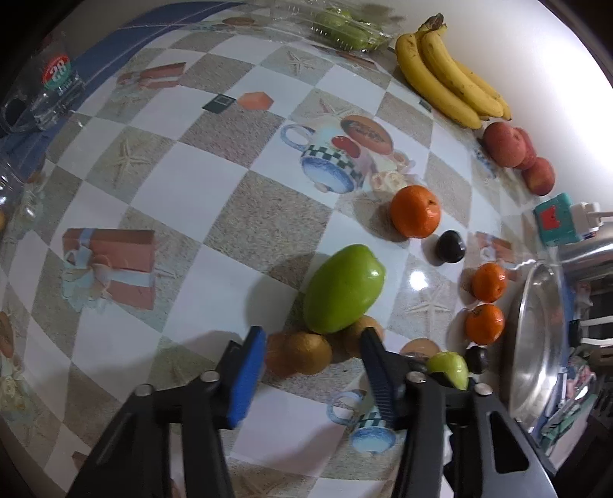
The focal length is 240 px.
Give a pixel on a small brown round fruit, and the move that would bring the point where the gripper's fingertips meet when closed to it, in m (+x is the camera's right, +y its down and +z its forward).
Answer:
[306, 352], offset (-0.002, 0.008, -0.013)

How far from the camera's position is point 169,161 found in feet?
0.441

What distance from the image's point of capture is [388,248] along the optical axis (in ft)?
0.541

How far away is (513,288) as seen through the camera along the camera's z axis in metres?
0.207

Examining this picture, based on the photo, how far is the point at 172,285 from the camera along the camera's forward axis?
0.406 ft

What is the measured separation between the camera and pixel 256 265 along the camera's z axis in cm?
13.9

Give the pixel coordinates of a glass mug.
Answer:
(53,91)

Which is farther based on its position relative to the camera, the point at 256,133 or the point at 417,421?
the point at 256,133

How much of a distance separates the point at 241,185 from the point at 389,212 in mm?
111

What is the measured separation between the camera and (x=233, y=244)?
0.451 ft

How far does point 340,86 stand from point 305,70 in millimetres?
41

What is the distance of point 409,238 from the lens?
0.172 m

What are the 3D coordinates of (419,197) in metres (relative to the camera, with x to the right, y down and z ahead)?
(0.074, -0.049, 0.143)

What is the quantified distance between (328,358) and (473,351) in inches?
5.44

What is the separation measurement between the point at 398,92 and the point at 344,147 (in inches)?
5.54

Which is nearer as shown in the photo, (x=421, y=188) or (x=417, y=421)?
(x=417, y=421)

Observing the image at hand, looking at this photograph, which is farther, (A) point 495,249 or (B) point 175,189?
(A) point 495,249

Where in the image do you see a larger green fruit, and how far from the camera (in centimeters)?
(345, 289), 11.7 centimeters

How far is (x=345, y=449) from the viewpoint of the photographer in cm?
13.0

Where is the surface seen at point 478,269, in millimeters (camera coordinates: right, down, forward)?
(152, 0, 174)
